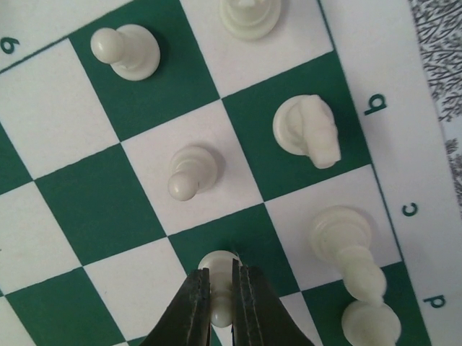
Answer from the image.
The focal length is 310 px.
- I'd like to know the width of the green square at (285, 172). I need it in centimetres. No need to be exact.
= 4
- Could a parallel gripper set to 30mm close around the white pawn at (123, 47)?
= yep
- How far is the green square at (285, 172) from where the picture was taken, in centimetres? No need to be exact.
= 10
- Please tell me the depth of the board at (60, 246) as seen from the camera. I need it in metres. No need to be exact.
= 0.12
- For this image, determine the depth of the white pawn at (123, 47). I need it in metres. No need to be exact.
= 0.08
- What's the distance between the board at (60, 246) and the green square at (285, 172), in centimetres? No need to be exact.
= 9
